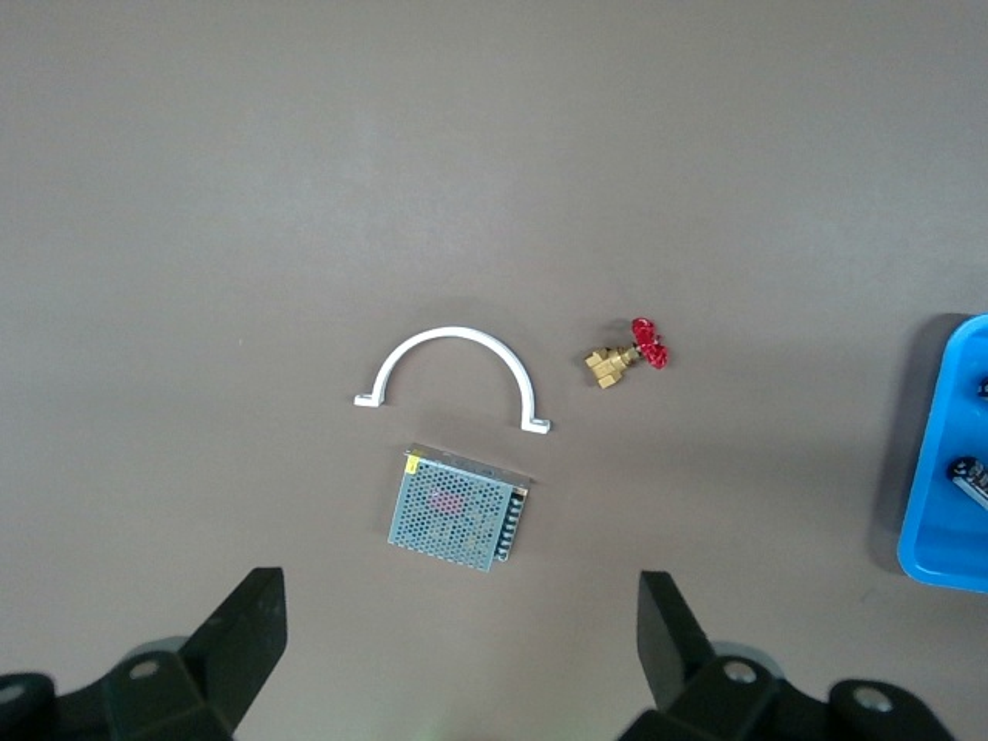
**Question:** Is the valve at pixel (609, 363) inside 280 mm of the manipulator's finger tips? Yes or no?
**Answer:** No.

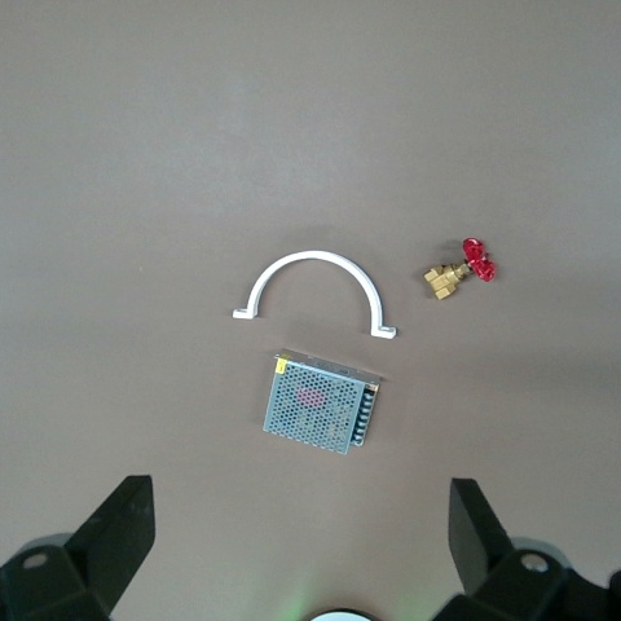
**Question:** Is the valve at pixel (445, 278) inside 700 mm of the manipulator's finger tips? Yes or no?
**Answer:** Yes.

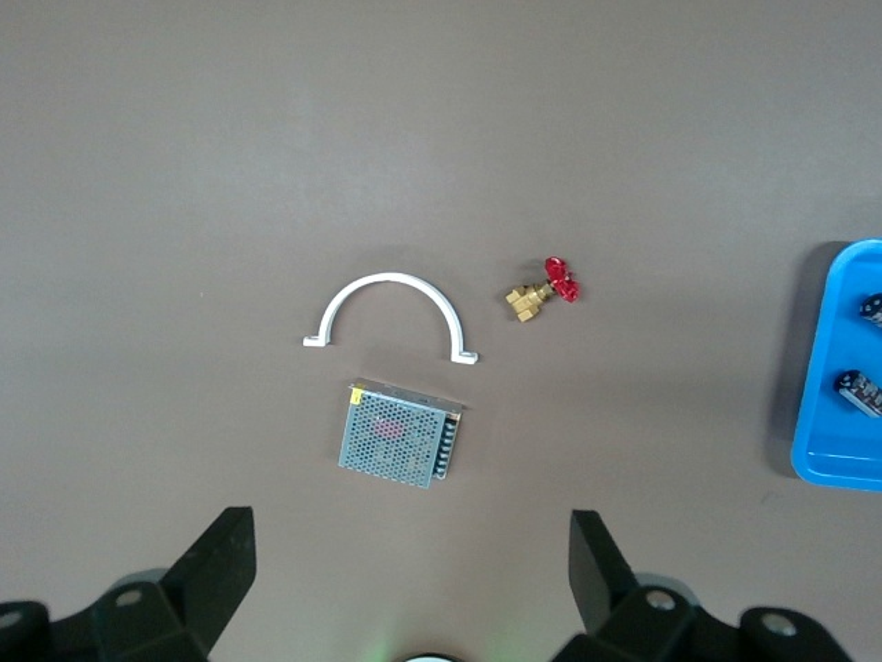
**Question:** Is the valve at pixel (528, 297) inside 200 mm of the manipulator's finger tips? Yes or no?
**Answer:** No.

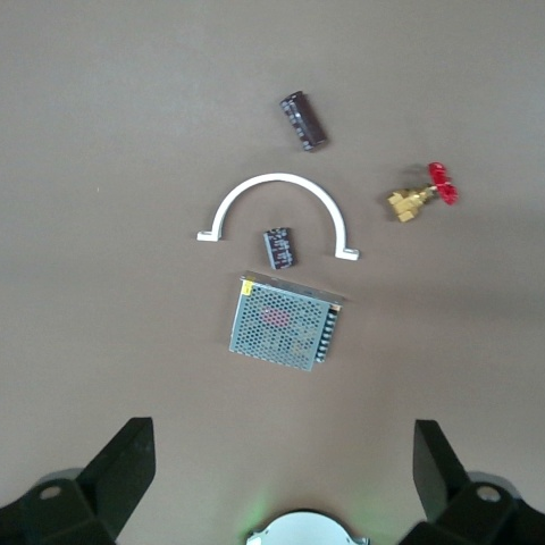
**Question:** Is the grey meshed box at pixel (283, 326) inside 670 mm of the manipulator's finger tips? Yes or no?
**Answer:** Yes.

